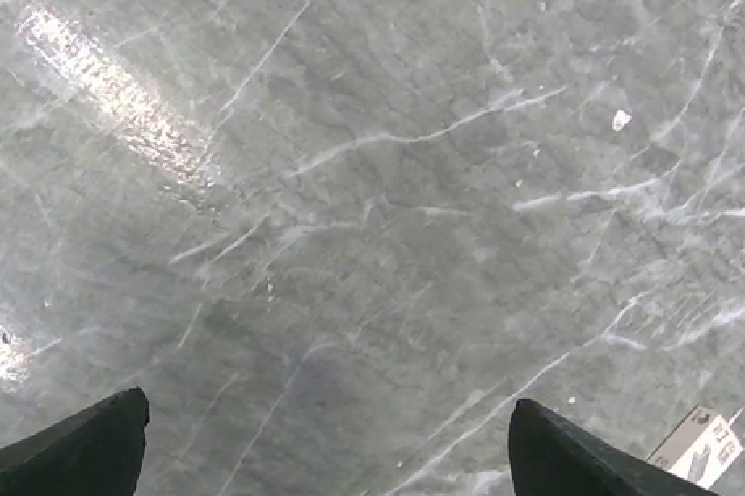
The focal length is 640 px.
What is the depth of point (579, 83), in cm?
28.1
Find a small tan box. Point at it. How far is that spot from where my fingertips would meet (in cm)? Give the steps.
Where the fingertips would meet: at (326, 409), depth ≈ 14.9 cm
Small tan box: at (703, 446), depth ≈ 33.1 cm
Ahead = object depth - fingertip depth = 33.1 - 14.9 = 18.2 cm
Right of the fingertips ≈ 19.2 cm
Down from the fingertips ≈ 4.2 cm
Straight-line distance = √(ahead² + right² + down²) = √(18.2² + 19.2² + 4.2²) = 26.8 cm
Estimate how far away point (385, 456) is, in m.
0.285
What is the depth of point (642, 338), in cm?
32.2
